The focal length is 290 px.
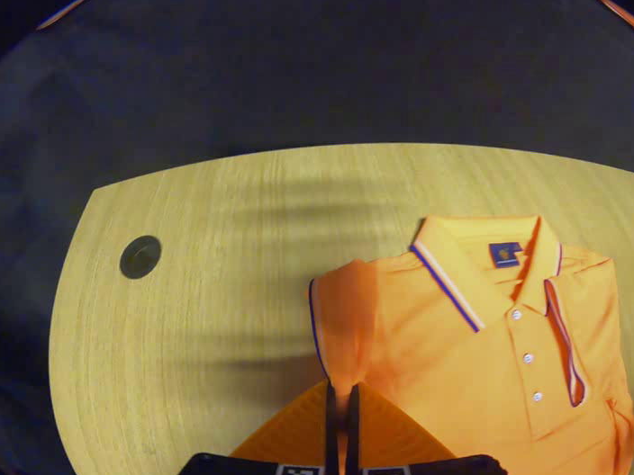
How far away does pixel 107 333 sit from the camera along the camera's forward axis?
0.230m

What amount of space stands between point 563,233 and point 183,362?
45.9 centimetres

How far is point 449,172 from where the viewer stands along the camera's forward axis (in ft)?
1.121

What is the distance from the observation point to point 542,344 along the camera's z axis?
0.194 metres

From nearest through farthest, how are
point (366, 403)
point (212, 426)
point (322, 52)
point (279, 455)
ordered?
1. point (279, 455)
2. point (366, 403)
3. point (212, 426)
4. point (322, 52)

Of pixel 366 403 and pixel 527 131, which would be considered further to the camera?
pixel 527 131

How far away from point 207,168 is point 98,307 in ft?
0.803

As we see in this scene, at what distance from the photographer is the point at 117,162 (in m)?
0.341

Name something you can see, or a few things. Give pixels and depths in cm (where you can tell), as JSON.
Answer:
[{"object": "orange short-sleeved polo shirt", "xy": [486, 362], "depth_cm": 19.3}, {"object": "pale wood-grain table", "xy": [199, 300], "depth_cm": 25.2}, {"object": "orange sleeve", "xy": [339, 318]}]

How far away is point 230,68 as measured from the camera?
0.256 meters

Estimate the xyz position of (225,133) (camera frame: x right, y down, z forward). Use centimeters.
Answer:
(-12.0, -15.6, 34.1)

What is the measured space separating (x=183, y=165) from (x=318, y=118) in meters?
0.204

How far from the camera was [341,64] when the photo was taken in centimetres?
26.0

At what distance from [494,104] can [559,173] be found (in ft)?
0.622

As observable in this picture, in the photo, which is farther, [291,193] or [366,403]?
[291,193]

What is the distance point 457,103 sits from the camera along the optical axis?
29.7cm

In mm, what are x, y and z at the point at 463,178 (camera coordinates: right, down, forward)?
(187, -93, 335)

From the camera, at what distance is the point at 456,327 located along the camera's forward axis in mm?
217
